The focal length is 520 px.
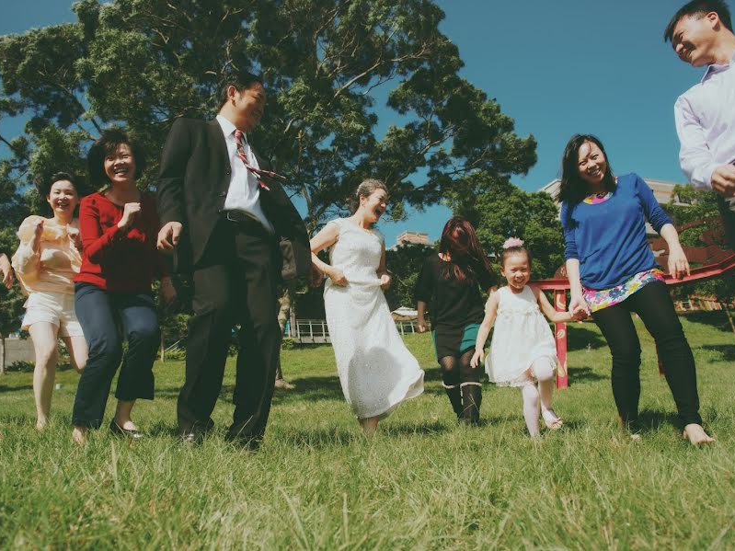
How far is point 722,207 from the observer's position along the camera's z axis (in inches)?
119

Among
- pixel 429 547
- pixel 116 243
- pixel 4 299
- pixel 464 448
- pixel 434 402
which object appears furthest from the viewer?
pixel 4 299

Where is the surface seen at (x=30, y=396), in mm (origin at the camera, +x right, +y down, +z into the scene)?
(-7876, 2839, 11875)

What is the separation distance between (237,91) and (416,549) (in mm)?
3030

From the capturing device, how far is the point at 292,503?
158 cm

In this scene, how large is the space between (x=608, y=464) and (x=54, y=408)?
7200 millimetres

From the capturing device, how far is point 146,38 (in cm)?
1050

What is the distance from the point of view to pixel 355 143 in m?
12.4

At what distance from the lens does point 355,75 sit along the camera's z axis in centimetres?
1350

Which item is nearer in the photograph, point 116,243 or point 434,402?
point 116,243

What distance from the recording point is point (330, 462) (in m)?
2.44

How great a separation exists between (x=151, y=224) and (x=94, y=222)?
385 millimetres

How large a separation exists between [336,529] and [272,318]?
1.88 meters

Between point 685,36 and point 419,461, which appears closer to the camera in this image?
point 419,461

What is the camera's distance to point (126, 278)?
3658mm

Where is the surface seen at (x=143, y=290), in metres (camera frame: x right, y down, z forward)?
(-1.65, 0.11, 3.77)

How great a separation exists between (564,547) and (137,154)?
3778 mm

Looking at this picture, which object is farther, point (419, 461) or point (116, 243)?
point (116, 243)

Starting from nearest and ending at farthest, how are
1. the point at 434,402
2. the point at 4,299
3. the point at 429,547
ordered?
the point at 429,547 < the point at 434,402 < the point at 4,299

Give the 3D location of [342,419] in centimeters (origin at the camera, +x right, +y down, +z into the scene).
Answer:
(-28, 160, 573)

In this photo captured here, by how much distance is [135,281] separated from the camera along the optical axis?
3701 millimetres

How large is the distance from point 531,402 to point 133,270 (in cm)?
324

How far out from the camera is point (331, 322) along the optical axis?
14.6ft
